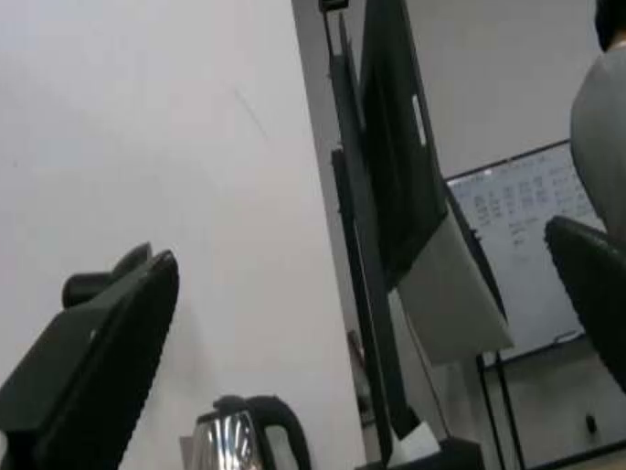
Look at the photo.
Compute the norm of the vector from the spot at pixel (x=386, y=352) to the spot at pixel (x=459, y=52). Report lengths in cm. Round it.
It comes to 294 centimetres.
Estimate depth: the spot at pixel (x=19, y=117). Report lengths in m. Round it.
Around 0.99 metres.
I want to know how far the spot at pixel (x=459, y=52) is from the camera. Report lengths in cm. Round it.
Looks like 344 centimetres.
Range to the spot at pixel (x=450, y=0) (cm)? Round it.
About 352 centimetres from the camera.
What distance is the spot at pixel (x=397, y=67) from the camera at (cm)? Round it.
Maybe 93 centimetres.
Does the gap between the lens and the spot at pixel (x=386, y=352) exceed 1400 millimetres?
No.
